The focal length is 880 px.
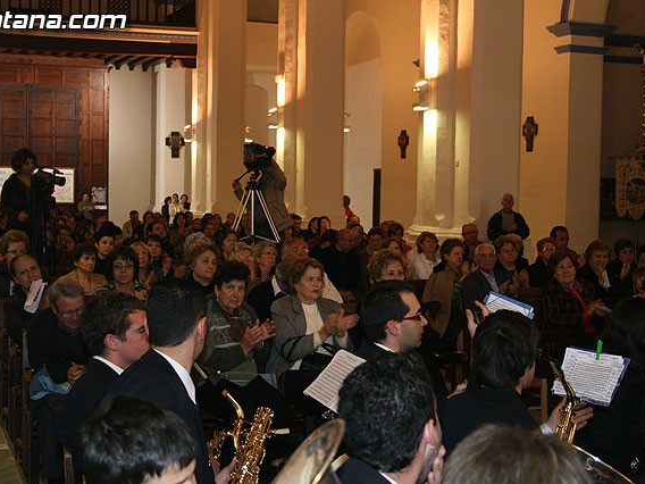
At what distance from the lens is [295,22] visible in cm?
1503

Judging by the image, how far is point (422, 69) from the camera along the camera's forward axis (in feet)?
37.8

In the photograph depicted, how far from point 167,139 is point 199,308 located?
78.8 feet

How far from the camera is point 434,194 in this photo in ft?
36.9

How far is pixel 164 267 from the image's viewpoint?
32.4 ft

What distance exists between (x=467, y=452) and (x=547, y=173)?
1433 centimetres

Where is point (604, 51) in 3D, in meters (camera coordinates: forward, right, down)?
(14.97, 4.78, -3.22)

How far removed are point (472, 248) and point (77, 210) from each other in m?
18.2

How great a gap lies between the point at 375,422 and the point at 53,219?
959 cm

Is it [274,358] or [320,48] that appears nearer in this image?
[274,358]

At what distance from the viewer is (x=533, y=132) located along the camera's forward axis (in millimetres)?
15786

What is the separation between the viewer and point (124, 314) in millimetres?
3952

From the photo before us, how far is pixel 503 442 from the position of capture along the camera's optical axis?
5.45 feet

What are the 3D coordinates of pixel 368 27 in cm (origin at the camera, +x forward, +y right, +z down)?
(2310, 120, -560)

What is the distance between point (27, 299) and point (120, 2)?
62.6ft

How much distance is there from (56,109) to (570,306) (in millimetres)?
21929

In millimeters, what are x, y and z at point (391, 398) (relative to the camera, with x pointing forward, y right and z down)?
(2397, 186, 424)

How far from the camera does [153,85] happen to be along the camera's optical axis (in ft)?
94.9

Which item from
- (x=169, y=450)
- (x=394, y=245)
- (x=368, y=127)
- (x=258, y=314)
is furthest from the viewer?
(x=368, y=127)

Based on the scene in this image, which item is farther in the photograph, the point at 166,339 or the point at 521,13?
the point at 521,13

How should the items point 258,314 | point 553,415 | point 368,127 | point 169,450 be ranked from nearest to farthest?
point 169,450 < point 553,415 < point 258,314 < point 368,127

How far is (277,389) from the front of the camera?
5.88 meters
